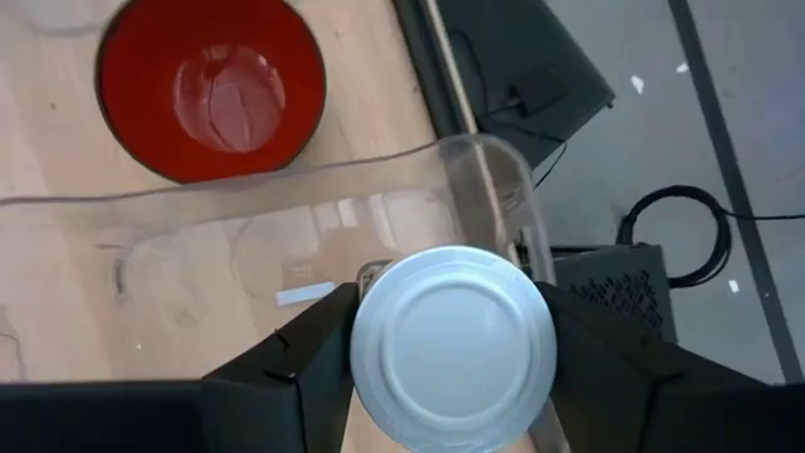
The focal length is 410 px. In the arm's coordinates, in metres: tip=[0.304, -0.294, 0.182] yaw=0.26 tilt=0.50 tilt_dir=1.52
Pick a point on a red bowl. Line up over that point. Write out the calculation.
Red bowl: pixel (210, 81)
Where the gripper would land: (444, 295)
Offset right in the image ≈ -0.105 m
Offset up in the image ≈ 0.119 m
Image right, in the arm's axes = (cos(yaw), sin(yaw)) = (cos(0.26), sin(0.26)) = (0.966, 0.257)
Image up, in the arm's axes = (-sin(yaw), cos(yaw)) = (-0.257, 0.966)
Move = offset right × image right + offset up × image up = -0.105 × (0.966, 0.257) + 0.119 × (-0.257, 0.966) = (-0.132, 0.088) m
New position = tip + move = (0.304, -0.294) + (-0.132, 0.088) = (0.172, -0.206) m
Length of the move = √((-0.132)² + 0.088²) = 0.159 m
Lined up to begin with (within 0.02 m)? 0.159 ≥ 0.02, so no
